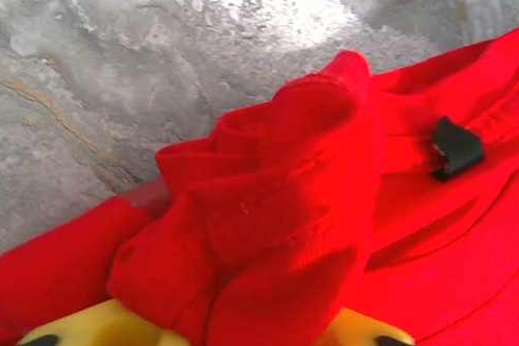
| tool tip to the small black tag at (461,147) (cm) | 8 |
| alignment offset from the gripper axis to the red cloth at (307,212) (cm) | 1 to the right; 3 up |
